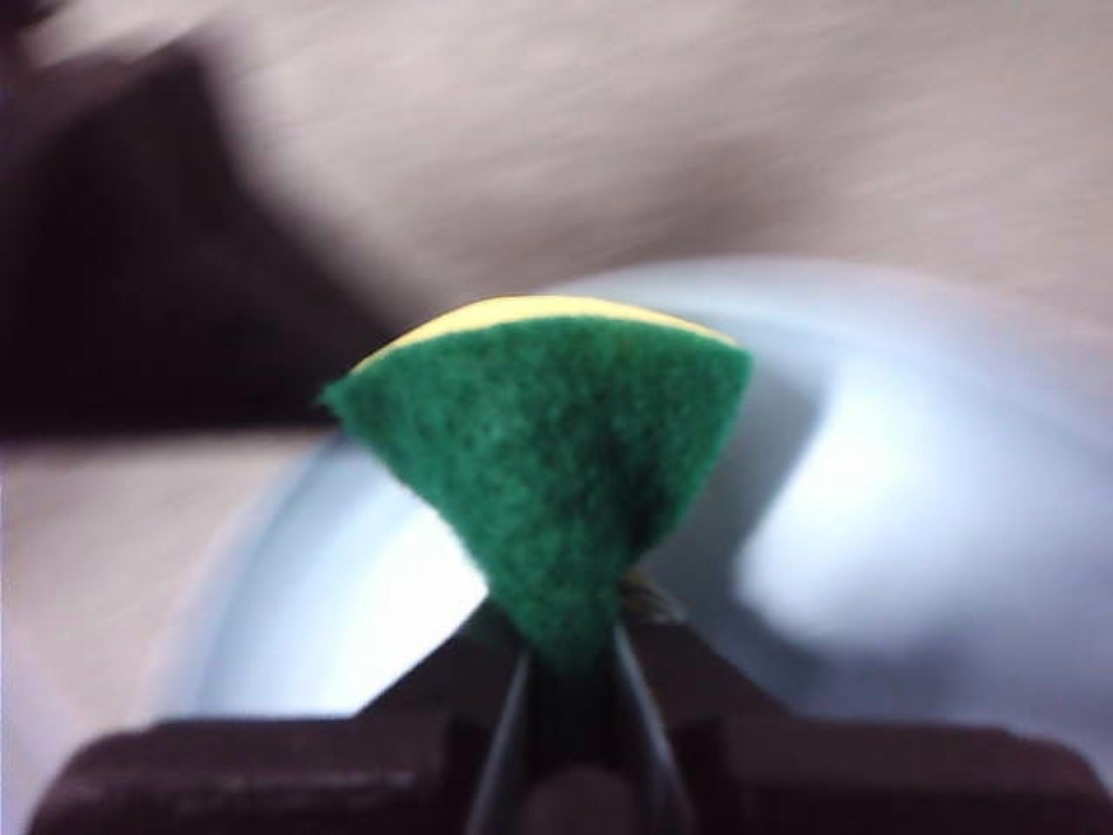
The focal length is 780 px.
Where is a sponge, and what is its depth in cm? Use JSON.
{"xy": [559, 425], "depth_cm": 10.0}
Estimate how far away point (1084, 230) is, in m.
0.273
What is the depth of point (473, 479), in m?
0.101
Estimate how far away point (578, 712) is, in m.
0.101
